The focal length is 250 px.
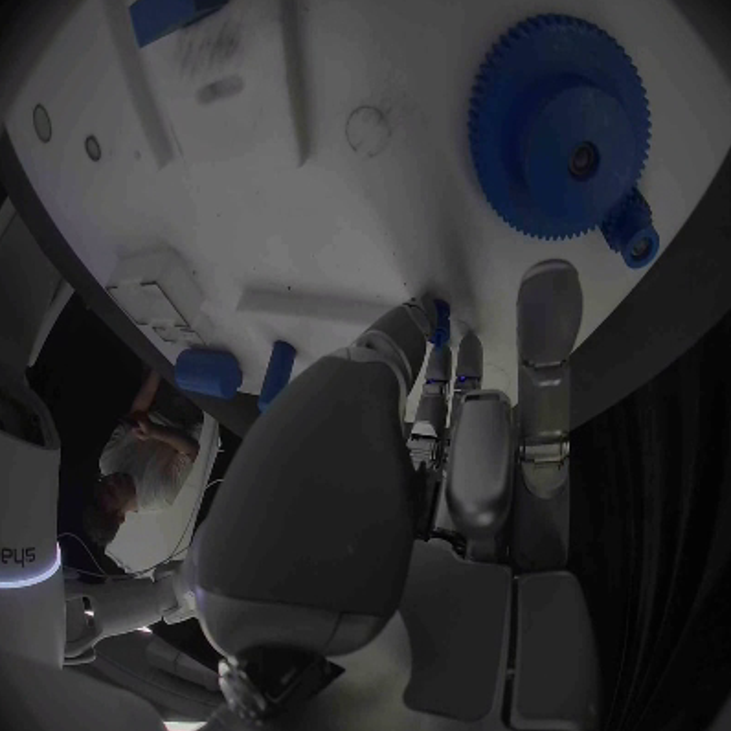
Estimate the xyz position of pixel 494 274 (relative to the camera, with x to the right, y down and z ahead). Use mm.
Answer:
(60, -36, 107)

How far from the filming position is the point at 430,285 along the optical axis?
0.123 meters

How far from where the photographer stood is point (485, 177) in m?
0.067

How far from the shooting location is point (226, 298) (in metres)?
0.156

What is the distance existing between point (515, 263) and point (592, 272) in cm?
4.1

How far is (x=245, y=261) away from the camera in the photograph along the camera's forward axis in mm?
129

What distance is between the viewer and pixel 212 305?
0.164m

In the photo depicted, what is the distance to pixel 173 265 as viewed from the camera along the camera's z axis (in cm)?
12.5

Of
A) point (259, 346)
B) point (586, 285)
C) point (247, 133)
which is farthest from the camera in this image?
point (259, 346)

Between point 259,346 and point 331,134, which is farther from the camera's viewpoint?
point 259,346

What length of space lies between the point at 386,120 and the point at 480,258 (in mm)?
62

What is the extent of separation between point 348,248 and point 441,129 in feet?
0.197

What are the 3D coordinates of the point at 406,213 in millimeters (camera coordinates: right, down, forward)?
(16, -50, 96)

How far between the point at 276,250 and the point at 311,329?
0.137ft

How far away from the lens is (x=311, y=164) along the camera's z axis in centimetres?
8.6

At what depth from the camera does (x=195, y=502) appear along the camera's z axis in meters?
1.124

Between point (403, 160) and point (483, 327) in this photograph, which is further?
point (483, 327)

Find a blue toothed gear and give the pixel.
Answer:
(559,125)
